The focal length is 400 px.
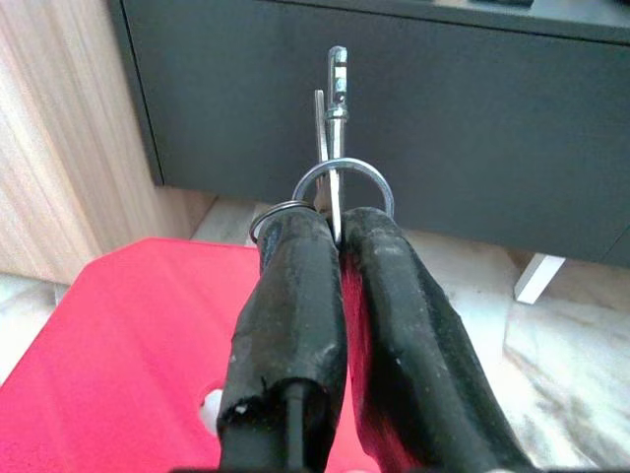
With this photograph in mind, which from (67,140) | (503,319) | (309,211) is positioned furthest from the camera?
(503,319)

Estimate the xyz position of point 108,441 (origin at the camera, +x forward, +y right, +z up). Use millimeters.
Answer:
(190, -98, -100)

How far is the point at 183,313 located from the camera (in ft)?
0.813

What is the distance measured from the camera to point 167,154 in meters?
0.645

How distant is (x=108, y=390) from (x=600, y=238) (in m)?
0.680

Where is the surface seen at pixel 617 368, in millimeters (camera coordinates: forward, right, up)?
(744, 569, -254)

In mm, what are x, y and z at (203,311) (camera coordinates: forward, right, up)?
(249, -70, -50)

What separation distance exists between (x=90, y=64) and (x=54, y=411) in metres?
0.465

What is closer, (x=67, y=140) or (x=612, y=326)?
(x=67, y=140)

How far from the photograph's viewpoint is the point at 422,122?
53.2cm

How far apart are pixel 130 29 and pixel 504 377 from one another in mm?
813

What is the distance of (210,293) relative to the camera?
26.1 centimetres

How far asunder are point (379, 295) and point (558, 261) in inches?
32.69

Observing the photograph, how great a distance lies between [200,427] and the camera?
0.650 ft

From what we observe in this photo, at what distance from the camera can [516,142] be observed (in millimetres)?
526

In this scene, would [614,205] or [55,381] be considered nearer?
[55,381]

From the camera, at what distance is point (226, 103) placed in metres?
0.564

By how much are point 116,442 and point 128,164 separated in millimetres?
530

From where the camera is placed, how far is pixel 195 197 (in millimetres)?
897

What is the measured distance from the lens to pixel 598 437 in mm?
644

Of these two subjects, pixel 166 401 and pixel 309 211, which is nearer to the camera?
pixel 309 211

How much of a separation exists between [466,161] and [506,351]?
0.413 metres

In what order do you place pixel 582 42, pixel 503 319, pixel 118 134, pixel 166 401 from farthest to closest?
pixel 503 319
pixel 118 134
pixel 582 42
pixel 166 401
